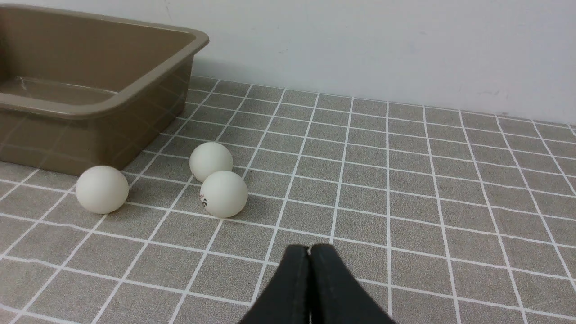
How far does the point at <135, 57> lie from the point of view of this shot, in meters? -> 0.49
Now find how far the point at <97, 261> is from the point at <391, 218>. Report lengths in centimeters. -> 25
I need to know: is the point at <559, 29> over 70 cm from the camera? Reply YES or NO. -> NO
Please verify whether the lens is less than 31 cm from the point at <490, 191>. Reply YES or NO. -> NO
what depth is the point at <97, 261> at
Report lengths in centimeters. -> 31
